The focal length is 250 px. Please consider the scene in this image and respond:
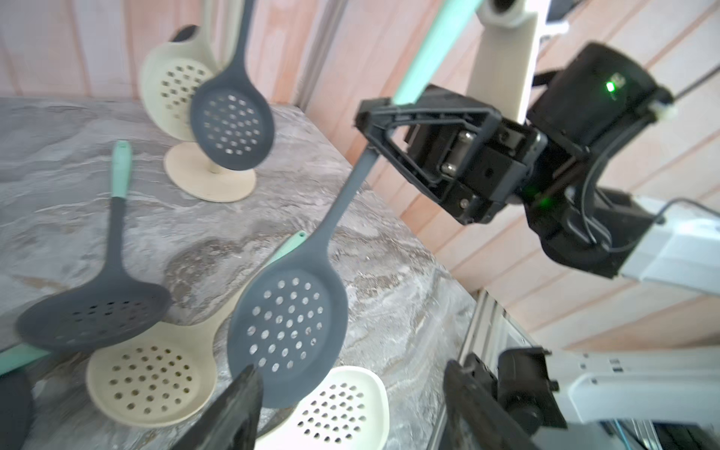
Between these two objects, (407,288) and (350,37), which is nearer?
(407,288)

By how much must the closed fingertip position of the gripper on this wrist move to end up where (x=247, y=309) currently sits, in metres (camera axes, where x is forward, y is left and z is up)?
(0.075, 0.071, 0.000)

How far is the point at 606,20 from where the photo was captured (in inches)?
16.37

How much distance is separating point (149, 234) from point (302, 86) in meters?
0.575

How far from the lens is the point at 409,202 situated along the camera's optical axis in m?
0.699

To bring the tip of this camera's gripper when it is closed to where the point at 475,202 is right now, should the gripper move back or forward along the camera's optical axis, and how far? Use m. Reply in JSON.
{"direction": "forward", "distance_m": 0.076}

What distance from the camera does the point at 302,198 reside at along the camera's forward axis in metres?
0.509

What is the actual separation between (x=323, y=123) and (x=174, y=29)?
394mm

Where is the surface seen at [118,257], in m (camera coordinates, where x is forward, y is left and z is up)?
(0.291, 0.271, -0.029)

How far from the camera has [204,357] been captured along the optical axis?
0.903 ft

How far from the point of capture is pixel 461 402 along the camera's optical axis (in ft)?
0.275

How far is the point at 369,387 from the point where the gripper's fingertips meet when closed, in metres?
0.234

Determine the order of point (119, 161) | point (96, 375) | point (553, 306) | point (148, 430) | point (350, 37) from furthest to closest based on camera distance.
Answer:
point (350, 37), point (553, 306), point (119, 161), point (148, 430), point (96, 375)

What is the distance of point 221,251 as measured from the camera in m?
0.360

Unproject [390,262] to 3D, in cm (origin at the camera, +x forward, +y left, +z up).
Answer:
(53.4, -7.9, -6.5)

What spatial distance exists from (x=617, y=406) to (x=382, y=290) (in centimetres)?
31.8

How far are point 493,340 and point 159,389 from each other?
0.588 m

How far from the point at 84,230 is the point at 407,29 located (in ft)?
2.205

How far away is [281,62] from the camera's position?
0.635 metres

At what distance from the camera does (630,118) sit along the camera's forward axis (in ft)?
0.582

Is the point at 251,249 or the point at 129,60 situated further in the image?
the point at 129,60

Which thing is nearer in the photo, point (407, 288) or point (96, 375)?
point (96, 375)

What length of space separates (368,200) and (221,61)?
1.320 ft

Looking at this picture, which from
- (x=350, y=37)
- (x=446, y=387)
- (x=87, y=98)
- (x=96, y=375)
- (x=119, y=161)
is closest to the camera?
(x=446, y=387)

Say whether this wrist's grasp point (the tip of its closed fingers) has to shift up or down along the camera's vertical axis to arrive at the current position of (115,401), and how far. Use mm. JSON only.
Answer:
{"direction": "down", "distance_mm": 76}

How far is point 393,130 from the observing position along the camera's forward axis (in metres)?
0.150

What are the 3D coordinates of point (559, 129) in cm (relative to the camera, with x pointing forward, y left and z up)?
(19.5, -15.9, 7.2)
